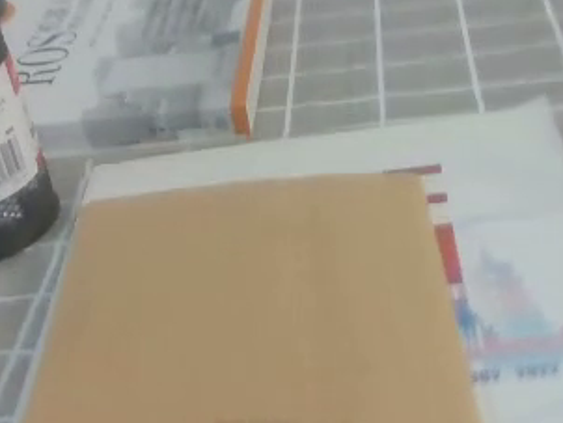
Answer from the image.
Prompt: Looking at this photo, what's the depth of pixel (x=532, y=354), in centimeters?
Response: I'd say 37.0cm.

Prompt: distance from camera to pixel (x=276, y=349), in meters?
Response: The camera is 0.372m from pixel (x=276, y=349).

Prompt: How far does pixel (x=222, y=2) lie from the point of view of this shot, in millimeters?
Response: It's about 663mm away.

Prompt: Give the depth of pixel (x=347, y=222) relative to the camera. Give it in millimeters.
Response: Maybe 438mm.

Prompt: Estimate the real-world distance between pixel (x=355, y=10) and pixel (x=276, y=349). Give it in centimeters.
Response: Looks like 36.0cm.

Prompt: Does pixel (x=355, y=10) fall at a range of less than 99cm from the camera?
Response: Yes

